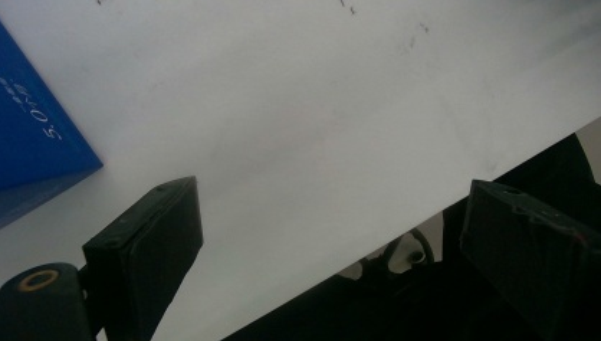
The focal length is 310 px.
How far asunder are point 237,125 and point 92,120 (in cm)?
8.6

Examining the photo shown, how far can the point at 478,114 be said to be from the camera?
0.226 m

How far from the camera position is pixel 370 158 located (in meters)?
0.217

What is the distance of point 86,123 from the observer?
18.6 centimetres

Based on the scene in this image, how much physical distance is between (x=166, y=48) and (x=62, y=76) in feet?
0.202

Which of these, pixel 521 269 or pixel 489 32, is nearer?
pixel 521 269

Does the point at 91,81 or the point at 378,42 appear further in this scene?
the point at 378,42

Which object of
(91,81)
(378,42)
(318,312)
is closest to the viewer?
(91,81)

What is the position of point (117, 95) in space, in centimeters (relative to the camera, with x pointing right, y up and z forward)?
(-11.1, 4.5, 18.7)

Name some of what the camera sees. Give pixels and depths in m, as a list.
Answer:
- box (30, 135): 0.141 m

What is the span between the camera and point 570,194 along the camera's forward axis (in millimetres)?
340

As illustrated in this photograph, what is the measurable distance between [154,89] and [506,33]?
0.243 meters

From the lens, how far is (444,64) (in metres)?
0.217

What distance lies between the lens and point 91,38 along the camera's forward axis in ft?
0.593

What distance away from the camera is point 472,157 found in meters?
0.229

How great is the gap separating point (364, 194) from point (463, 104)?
0.097m

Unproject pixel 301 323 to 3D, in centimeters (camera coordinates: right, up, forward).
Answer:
(0.1, -16.7, 33.9)

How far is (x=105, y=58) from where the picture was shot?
0.601ft
